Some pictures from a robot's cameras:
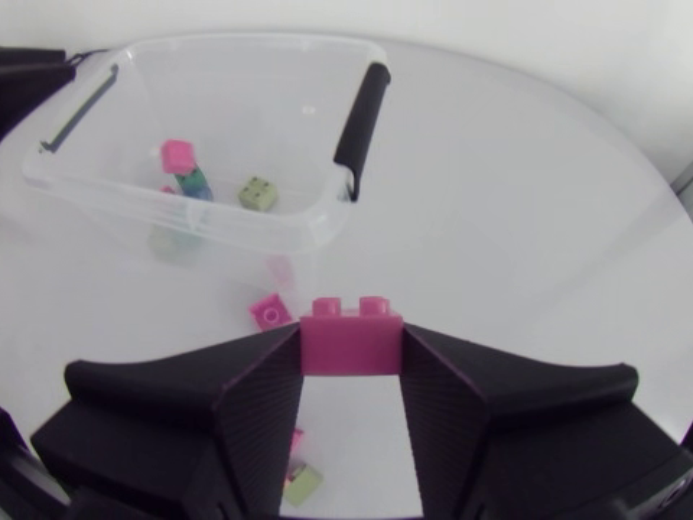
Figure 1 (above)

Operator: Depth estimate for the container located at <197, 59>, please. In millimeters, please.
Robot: ~250 millimeters
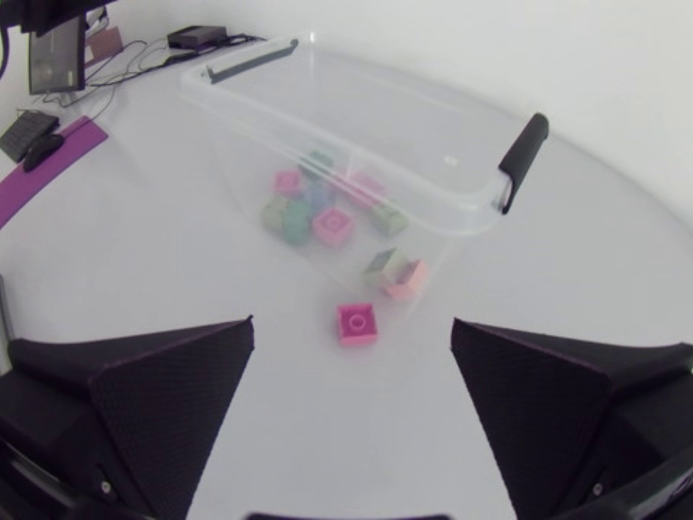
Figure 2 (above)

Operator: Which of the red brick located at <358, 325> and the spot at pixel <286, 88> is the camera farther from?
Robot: The spot at pixel <286, 88>
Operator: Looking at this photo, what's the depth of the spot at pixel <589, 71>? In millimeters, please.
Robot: ~409 millimeters
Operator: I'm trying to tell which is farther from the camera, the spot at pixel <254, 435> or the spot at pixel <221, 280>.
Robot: The spot at pixel <221, 280>
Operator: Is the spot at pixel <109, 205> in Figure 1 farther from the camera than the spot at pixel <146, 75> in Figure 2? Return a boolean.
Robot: False
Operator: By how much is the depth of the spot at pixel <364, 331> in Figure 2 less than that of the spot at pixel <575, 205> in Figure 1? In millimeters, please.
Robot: 103 millimeters
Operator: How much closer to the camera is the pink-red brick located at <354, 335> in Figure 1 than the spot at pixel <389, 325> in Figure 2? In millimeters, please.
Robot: 197 millimeters
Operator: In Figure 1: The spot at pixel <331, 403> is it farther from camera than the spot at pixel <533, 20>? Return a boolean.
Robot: False
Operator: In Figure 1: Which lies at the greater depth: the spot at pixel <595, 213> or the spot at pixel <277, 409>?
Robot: The spot at pixel <595, 213>
